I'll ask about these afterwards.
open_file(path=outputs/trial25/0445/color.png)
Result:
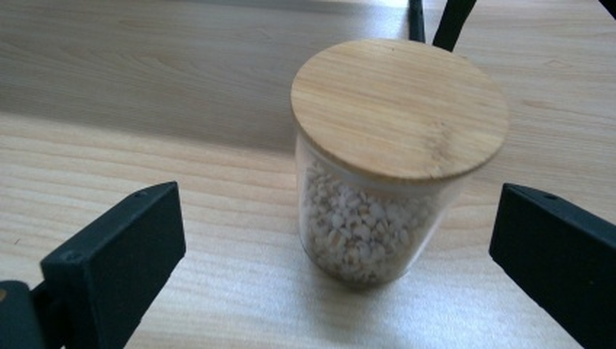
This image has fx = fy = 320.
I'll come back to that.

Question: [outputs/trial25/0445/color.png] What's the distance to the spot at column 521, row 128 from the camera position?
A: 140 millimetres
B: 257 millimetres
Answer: B

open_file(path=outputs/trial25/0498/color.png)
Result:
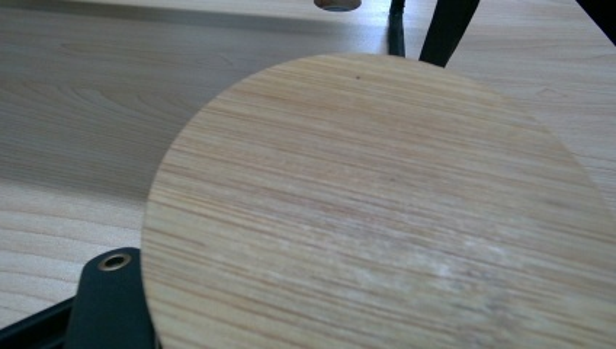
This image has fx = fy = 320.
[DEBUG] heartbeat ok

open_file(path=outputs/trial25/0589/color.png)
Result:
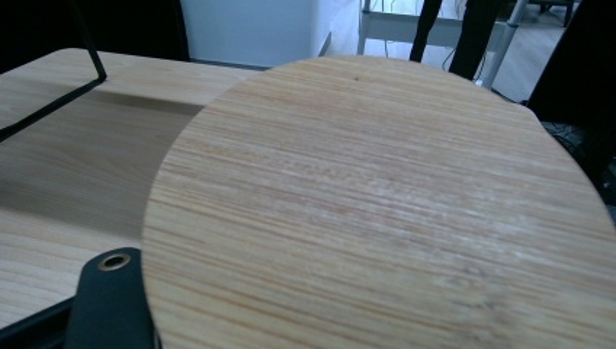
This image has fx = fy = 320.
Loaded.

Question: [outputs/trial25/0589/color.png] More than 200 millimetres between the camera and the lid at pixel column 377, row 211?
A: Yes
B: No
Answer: B

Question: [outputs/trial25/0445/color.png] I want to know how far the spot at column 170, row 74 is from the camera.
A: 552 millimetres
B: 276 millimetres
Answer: B

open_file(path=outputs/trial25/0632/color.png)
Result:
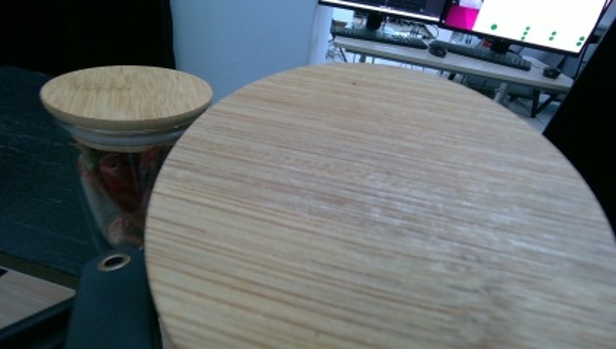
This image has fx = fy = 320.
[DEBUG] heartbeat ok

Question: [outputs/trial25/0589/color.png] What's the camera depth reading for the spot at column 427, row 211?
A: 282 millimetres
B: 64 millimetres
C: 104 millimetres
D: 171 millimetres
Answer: B

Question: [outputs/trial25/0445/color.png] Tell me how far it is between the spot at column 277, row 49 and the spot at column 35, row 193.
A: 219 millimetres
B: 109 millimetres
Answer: A

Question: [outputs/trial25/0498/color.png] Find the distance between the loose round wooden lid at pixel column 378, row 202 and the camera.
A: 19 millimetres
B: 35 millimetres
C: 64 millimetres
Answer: C

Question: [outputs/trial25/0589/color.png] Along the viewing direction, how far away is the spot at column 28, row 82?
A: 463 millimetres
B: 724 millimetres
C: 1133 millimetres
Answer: A

